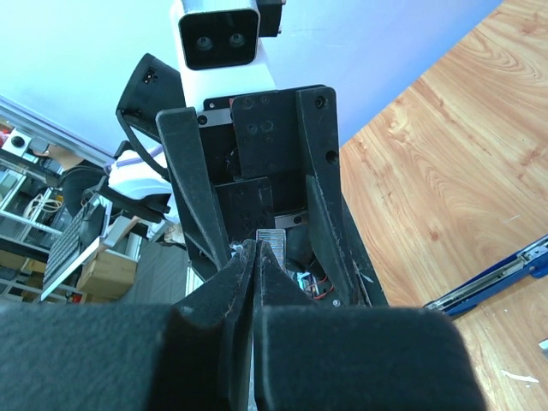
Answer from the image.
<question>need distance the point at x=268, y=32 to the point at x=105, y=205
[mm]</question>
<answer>684 mm or so.</answer>
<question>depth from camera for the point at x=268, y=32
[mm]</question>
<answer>It's roughly 187 mm from the lens.</answer>
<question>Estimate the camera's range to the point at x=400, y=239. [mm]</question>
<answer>568 mm from the camera.</answer>
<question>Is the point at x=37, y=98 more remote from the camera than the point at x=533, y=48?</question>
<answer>yep</answer>
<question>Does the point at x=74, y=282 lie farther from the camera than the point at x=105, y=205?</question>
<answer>yep</answer>
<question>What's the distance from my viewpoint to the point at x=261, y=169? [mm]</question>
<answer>It's roughly 200 mm from the lens.</answer>
